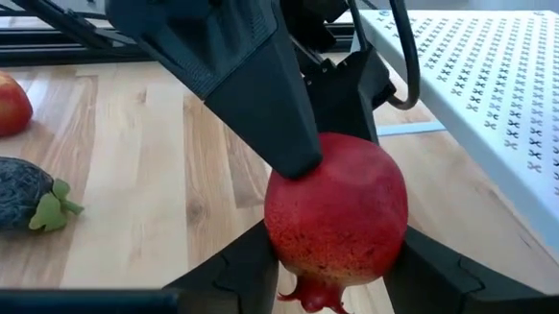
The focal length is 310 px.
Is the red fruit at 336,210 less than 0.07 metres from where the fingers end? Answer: Yes
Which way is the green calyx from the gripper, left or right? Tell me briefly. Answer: Left, as far as I can tell.
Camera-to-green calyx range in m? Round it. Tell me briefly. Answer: It's 0.23 metres away.
